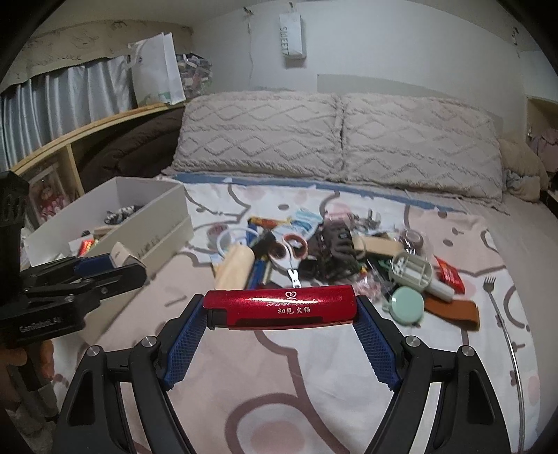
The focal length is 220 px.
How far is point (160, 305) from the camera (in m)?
0.266
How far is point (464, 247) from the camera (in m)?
0.313
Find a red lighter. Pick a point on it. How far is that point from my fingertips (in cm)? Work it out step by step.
Where the fingertips would meet: at (282, 300), depth ≈ 12.9 cm
Red lighter: at (310, 306), depth ≈ 10.1 cm
Forward = object depth - fingertip depth = 10.1 - 12.9 = -2.8 cm
Right of the fingertips ≈ 1.4 cm
Down from the fingertips ≈ -0.5 cm
Straight-line distance = √(forward² + right² + down²) = √((-2.8)² + 1.4² + (-0.5)²) = 3.2 cm
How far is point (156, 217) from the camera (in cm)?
30.9
